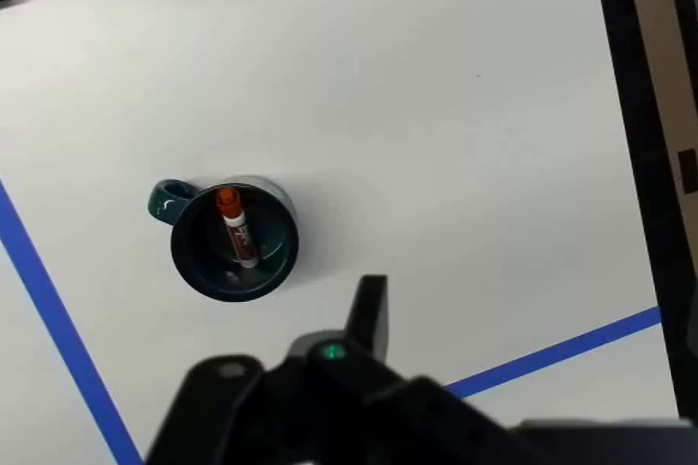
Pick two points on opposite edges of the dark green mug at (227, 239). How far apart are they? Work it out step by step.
Actual size: about 10.3 cm
Endpoints: (170, 242), (299, 236)
Size in pixels = sqrt((299 - 170)^2 + (242 - 236)^2) = 129 px
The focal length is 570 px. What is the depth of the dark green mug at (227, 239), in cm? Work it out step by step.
Distance = focal length * actual size / size in pixels = 570 * 10.3 / 129 = 45.5 cm
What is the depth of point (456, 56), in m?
0.56
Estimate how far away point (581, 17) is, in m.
0.58
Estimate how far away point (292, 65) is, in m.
0.54
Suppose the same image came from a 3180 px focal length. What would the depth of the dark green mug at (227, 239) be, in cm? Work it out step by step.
Distance = focal length * actual size / size in pixels = 3180 * 10.3 / 129 = 253.9 cm
